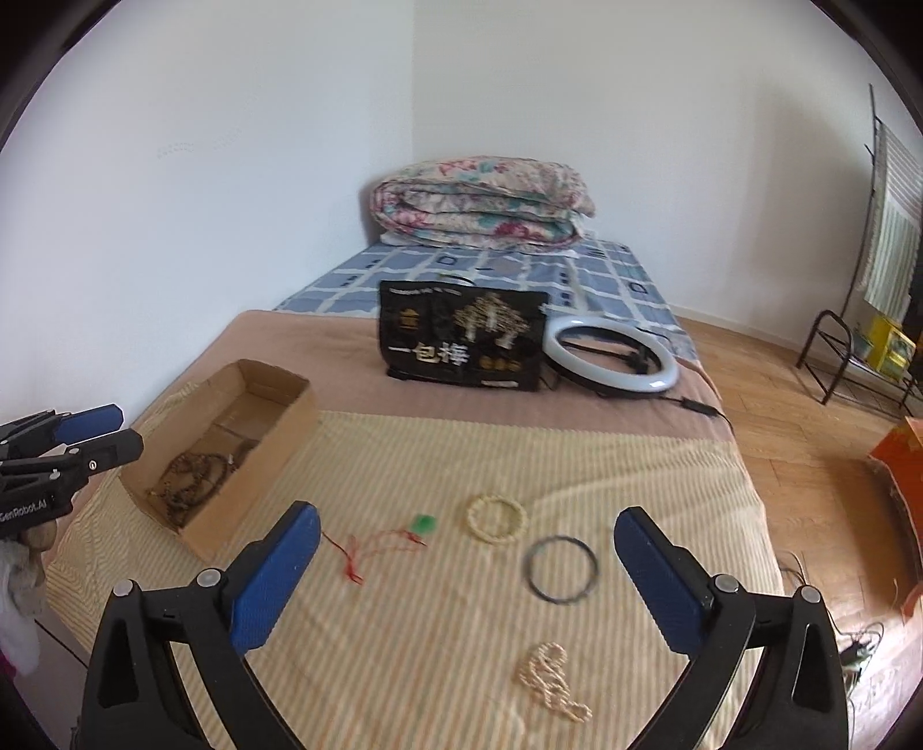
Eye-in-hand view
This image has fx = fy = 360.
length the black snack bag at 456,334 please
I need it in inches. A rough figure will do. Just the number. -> 9
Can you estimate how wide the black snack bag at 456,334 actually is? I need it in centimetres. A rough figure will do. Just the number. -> 14
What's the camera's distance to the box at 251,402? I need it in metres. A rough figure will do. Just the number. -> 0.46
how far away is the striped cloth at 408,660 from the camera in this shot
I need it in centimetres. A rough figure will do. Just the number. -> 23
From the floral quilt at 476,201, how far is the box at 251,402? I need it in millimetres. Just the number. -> 939
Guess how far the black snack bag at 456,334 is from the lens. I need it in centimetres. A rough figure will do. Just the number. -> 48
